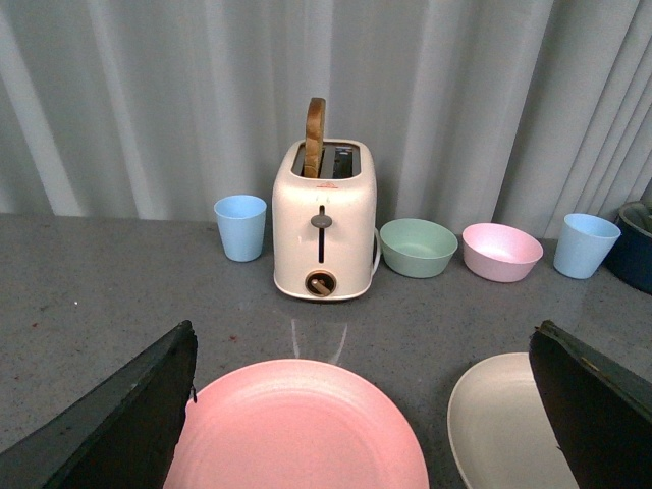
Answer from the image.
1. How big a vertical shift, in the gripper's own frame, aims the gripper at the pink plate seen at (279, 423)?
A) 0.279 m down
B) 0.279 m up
A
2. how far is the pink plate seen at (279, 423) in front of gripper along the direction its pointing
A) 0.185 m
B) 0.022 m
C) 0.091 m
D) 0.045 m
A
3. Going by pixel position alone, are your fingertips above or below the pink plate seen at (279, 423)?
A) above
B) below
A
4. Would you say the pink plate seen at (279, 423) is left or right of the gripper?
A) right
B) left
B
